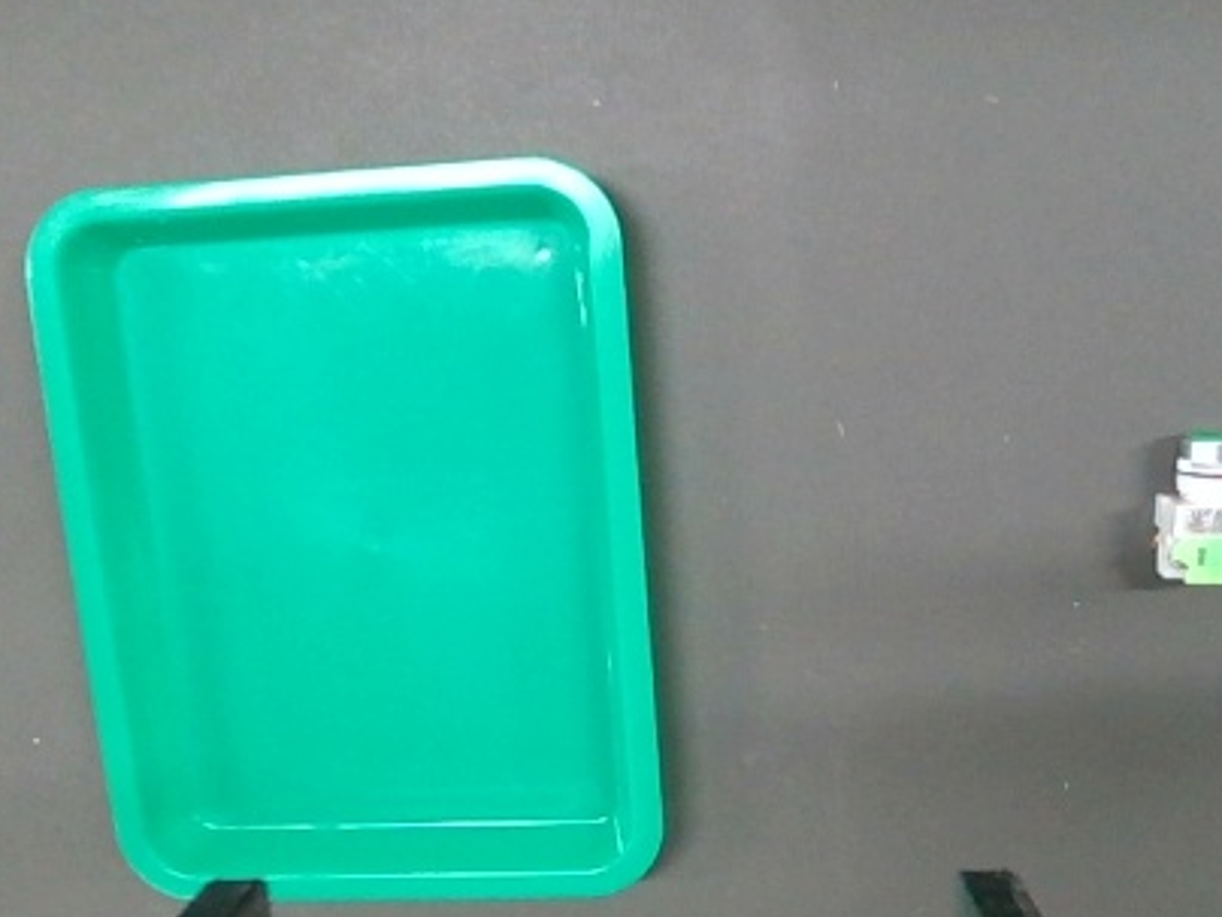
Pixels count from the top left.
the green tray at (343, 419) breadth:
267 mm
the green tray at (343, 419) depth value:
538 mm
